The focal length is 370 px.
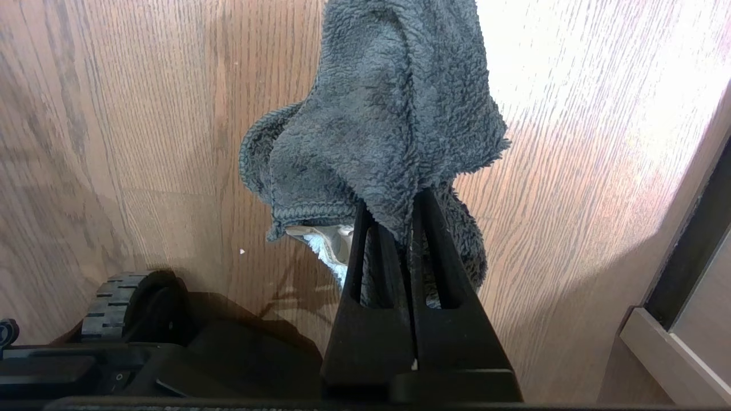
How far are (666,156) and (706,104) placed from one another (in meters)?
0.07

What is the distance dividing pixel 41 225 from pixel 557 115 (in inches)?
27.52

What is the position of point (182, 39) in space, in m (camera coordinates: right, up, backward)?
(-0.205, 0.189, -0.414)

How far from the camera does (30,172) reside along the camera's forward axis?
1.609ft

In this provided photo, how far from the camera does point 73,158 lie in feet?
1.58

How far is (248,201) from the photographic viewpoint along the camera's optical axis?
0.49 m

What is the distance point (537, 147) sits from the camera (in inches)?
17.33

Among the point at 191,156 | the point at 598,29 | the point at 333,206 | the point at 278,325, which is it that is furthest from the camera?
the point at 278,325

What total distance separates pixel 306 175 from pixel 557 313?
54.0cm

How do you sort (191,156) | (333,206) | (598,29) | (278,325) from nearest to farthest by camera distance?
(333,206)
(598,29)
(191,156)
(278,325)

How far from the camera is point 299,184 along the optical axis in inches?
4.92

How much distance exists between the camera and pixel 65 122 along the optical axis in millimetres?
461

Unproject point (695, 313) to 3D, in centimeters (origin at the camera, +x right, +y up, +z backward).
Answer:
(39.8, -12.7, -44.1)

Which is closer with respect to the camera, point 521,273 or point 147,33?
point 147,33

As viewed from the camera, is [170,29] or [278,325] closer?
[170,29]

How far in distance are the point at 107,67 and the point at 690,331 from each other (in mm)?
767

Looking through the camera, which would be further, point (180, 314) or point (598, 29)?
point (180, 314)

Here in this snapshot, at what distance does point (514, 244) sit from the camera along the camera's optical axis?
495mm

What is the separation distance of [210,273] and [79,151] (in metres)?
0.23

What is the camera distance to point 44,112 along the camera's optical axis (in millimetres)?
457

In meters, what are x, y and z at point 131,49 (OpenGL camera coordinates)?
(-0.268, 0.181, -0.422)

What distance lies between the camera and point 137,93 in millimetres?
442

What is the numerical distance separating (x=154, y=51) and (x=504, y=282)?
0.53 meters
